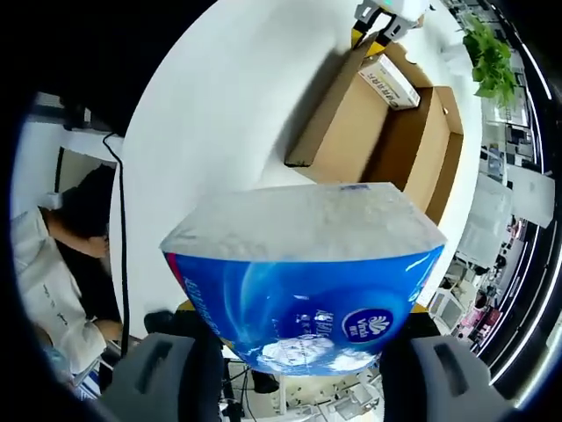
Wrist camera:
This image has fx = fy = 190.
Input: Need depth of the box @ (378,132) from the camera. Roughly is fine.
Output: 30 cm.
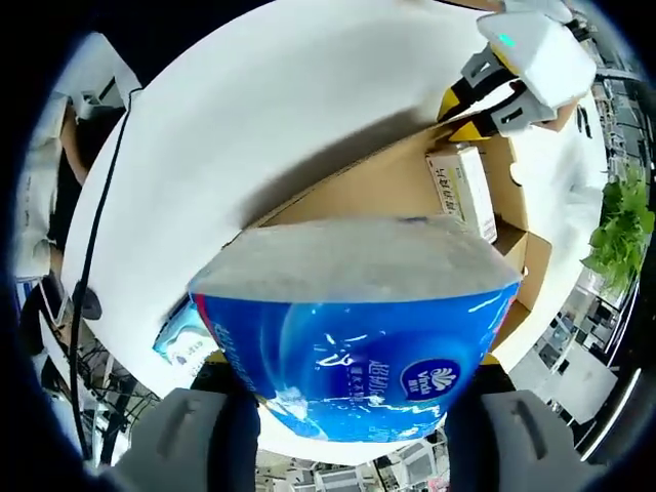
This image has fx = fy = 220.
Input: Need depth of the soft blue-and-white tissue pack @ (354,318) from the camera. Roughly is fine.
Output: 5 cm.
